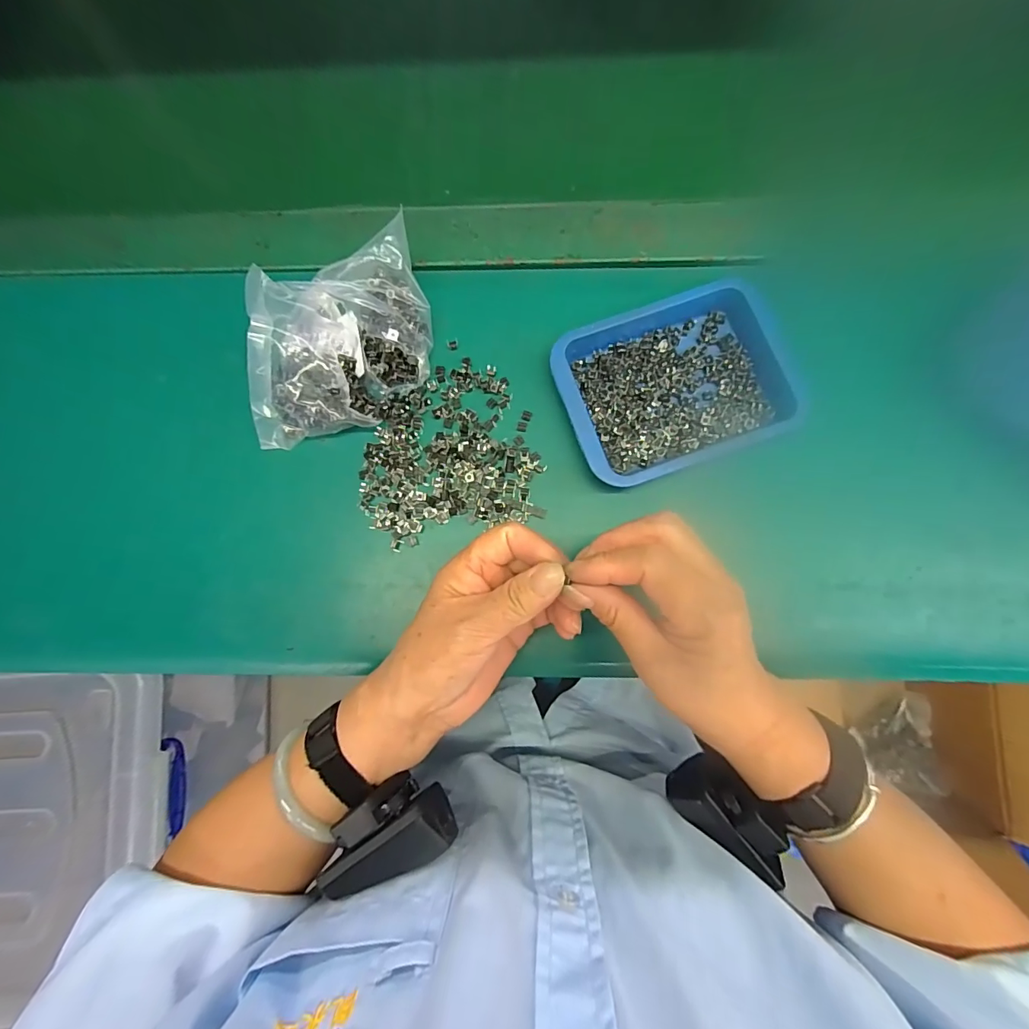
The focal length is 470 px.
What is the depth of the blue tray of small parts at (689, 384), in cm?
33.1
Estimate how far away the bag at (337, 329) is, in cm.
31.4
